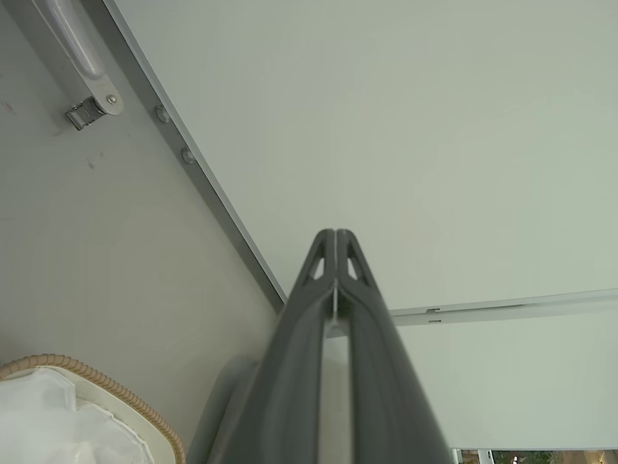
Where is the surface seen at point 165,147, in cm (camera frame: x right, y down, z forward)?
(-31.1, -18.4, 68.4)

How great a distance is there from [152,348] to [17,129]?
407 millimetres

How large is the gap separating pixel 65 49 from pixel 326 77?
0.388 m

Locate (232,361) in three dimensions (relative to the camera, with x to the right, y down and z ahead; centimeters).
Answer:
(-18.5, 31.6, 78.0)

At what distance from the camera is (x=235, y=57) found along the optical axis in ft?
1.747

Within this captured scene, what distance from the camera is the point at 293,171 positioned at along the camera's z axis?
0.652 metres

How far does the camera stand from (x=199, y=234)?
0.745 meters

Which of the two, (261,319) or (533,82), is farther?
(261,319)

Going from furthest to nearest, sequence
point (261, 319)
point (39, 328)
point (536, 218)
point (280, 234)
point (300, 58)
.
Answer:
point (261, 319) > point (280, 234) > point (536, 218) > point (300, 58) > point (39, 328)

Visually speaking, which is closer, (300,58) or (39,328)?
(39,328)

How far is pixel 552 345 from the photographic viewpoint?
0.817 m

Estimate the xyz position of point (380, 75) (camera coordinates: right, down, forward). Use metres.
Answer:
(0.119, -0.259, 0.503)

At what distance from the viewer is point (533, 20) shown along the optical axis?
1.318 ft

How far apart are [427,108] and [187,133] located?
0.472 m

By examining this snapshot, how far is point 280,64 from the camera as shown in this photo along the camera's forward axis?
526mm

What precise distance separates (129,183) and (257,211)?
264mm

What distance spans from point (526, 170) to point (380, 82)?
0.311m

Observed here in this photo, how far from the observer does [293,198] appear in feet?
2.278

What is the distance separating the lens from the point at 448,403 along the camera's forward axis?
109.6 cm

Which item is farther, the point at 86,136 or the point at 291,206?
the point at 291,206

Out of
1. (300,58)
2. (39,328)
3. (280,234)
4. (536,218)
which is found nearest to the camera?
(39,328)

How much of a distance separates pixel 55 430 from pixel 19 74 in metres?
0.482

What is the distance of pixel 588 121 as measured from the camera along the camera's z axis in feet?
1.517
